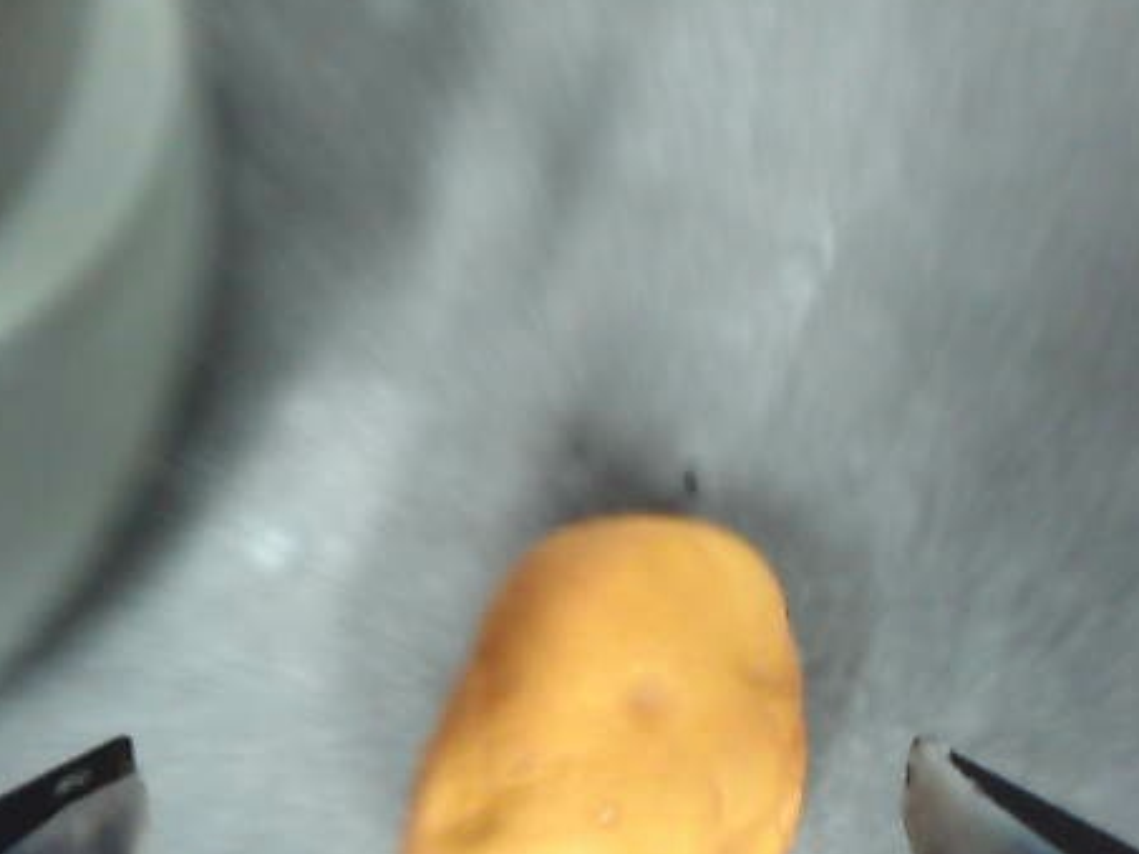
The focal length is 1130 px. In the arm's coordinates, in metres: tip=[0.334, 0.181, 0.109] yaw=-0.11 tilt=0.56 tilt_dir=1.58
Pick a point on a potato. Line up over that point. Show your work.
Potato: at (611, 777)
Where the gripper would land: (544, 767)
Gap right in the image ≈ 0.010 m
Gap up in the image ≈ -0.001 m
Image right, in the arm's axes = (cos(yaw), sin(yaw)) = (cos(-0.11), sin(-0.11)) = (0.994, -0.110)
Image up, in the arm's axes = (-sin(yaw), cos(yaw)) = (0.110, 0.994)
Move = gap right × image right + gap up × image up = 0.010 × (0.994, -0.110) + (-0.001) × (0.110, 0.994) = (0.010, -0.002) m
Target = tip + move = (0.334, 0.181) + (0.010, -0.002) = (0.344, 0.179) m
Distance to move = √(0.010² + (-0.002)²) = 0.010 m
Lined up to begin with (within 0.02 m)? 0.010 < 0.02, so yes
